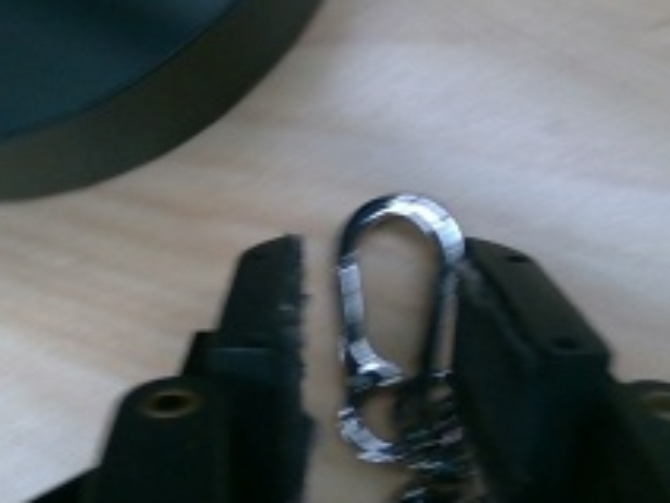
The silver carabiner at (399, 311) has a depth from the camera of 4.9 in.
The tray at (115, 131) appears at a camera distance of 4.4 in.
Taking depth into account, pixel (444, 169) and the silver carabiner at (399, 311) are 1.1 in apart.
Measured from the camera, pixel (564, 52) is 5.2 in away.
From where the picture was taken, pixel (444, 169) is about 5.1 in away.
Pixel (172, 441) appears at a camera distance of 2.6 in.
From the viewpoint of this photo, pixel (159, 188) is 5.1 in away.
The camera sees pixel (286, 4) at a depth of 4.7 in.
